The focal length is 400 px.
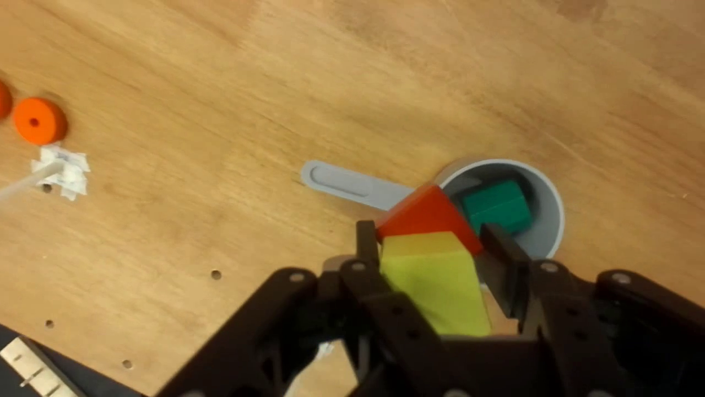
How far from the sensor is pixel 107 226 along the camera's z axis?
0.347 metres

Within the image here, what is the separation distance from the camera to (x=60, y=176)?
33.6cm

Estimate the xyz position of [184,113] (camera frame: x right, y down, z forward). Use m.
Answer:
(-0.133, -0.068, 0.316)

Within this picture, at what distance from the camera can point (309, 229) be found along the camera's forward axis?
1.092ft

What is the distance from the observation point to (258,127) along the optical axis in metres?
0.314

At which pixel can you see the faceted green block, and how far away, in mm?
(498, 207), 274 mm

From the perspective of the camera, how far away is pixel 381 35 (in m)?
0.290

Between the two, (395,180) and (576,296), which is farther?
(395,180)

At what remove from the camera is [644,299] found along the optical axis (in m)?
0.108

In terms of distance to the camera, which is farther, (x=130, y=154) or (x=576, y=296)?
(x=130, y=154)

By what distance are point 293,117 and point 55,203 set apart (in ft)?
0.727

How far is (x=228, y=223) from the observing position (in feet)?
1.107

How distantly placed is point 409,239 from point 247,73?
0.699 ft

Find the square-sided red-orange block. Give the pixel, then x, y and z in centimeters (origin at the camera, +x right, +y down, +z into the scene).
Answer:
[432, 212], at (3.1, 0.5, 16.2)

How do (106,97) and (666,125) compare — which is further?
(106,97)

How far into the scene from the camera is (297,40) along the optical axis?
29.5 cm

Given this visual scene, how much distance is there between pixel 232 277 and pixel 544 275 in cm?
28.5

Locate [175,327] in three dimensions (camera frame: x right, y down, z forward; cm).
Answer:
(-16.2, 11.6, 36.7)

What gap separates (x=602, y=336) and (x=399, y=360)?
4.6 cm
